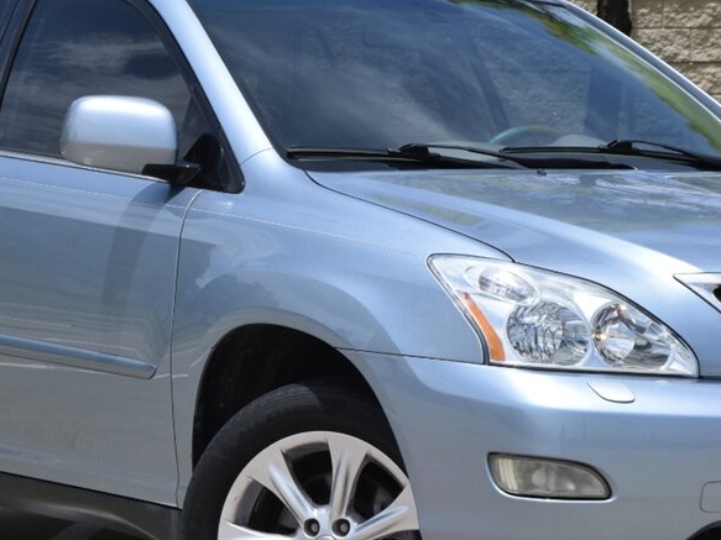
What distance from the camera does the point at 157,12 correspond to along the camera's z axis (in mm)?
5608

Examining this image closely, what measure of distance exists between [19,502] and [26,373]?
39cm

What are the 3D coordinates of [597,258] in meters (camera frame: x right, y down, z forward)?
(0.49, -0.02, 4.52)

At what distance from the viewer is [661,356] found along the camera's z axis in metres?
4.43

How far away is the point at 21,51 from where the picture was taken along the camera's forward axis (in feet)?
19.6

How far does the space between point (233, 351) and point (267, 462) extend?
14.0 inches

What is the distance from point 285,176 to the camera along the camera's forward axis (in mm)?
5067

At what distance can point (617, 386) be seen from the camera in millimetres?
4384

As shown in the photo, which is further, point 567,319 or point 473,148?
point 473,148

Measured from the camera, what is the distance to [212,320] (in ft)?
16.5

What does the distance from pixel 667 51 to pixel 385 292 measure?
13.0m

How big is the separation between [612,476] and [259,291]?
100cm

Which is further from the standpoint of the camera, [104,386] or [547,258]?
[104,386]

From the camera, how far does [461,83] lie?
567 centimetres

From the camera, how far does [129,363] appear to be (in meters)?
5.27

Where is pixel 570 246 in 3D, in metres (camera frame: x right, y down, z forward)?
(0.44, -0.05, 4.57)

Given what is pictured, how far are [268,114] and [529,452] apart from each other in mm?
1333

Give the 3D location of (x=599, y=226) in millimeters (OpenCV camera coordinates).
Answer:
(512, -93, 4676)

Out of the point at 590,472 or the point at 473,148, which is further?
the point at 473,148

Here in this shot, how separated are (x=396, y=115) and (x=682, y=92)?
113 cm

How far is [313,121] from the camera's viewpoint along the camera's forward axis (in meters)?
5.33
